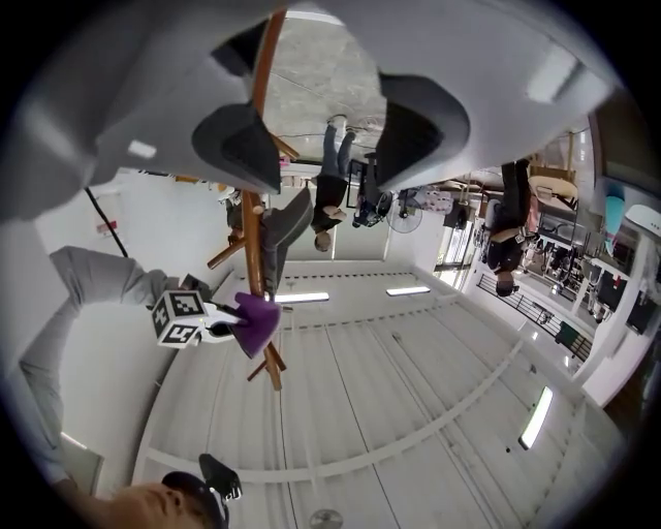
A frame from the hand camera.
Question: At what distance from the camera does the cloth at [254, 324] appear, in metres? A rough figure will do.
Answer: 0.3 meters.

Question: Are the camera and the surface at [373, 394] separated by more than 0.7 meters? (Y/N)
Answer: Y.

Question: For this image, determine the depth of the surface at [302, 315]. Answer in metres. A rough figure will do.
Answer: 2.4 meters.

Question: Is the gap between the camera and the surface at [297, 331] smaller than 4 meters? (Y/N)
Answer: Y.

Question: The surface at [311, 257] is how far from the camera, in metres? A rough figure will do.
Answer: 4.1 meters.

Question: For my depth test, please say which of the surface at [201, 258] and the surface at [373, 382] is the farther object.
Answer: The surface at [201, 258].

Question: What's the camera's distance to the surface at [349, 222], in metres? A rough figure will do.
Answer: 4.0 meters.

